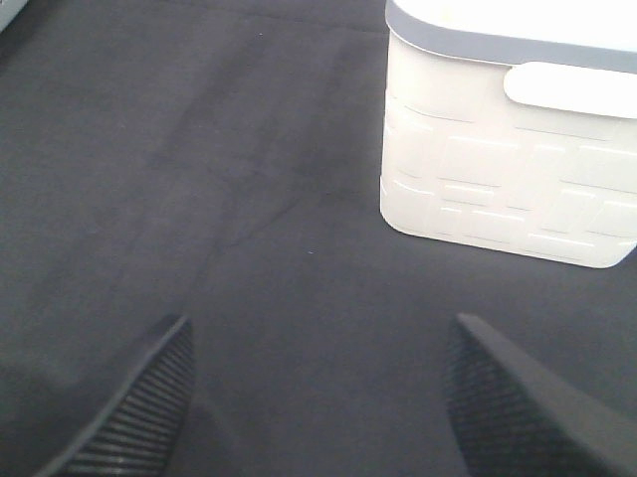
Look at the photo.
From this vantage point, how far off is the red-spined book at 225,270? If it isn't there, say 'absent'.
absent
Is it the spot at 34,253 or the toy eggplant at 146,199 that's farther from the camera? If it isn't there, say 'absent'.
absent
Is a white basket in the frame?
yes
